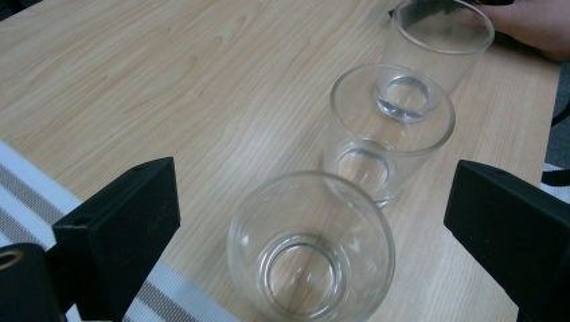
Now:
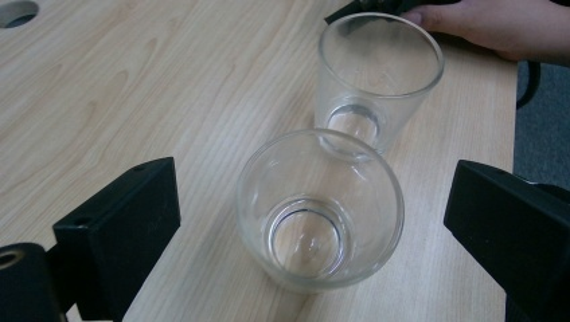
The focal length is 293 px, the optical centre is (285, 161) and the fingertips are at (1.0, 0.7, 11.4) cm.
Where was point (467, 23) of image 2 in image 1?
[516, 22]
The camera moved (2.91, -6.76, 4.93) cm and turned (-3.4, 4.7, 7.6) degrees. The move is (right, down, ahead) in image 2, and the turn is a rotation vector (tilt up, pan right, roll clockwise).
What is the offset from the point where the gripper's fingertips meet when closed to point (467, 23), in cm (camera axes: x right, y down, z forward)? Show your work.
In image 1: (516, 22)
Lens distortion: small
With the camera's turn undone = (516, 22) rotated by (3.4, -4.7, -7.6) degrees = (465, -19)
Parallax in y = -19 - 23 = -42 px
Pixels from centre = -19 - 161 = -180 px
Depth = (focal length × move down - pixels from centre × move ahead) / parallax = (293 × (-6.76) - (-180) × 4.93) / (-42) = (-1980.68 - (-887.4)) / (-42) = -1093.28 / (-42) = 26.0 cm
Right of the camera ≈ 16.4 cm
Down from the camera ≈ -12.4 cm
From the fingertips = (right, down, depth) - fingertips = (16.4, -12.4, 26.0) - (1.0, 0.7, 11.4) = (15.4, -13.1, 14.6) cm
Would the fingertips close on that exact spot? no
